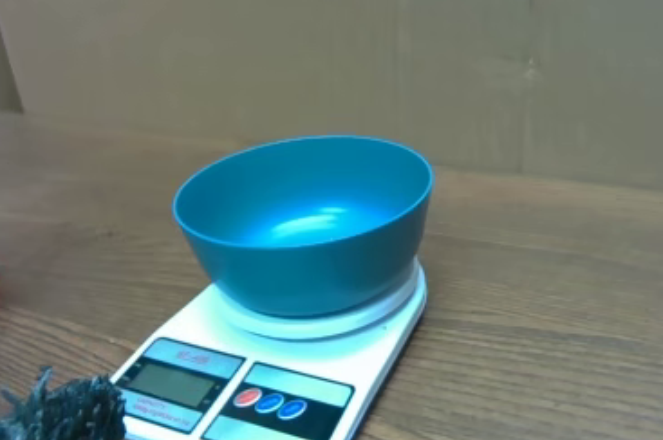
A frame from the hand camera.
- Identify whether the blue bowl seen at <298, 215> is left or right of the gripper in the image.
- left
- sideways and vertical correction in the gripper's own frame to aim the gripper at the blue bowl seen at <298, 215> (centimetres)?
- left 8.9 cm, then down 13.4 cm
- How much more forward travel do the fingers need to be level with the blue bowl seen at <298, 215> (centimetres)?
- 34.3 cm
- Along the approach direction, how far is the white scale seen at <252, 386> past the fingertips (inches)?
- 7.3 in
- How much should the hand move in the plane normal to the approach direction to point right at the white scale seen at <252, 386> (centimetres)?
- left 9.1 cm, then down 16.6 cm
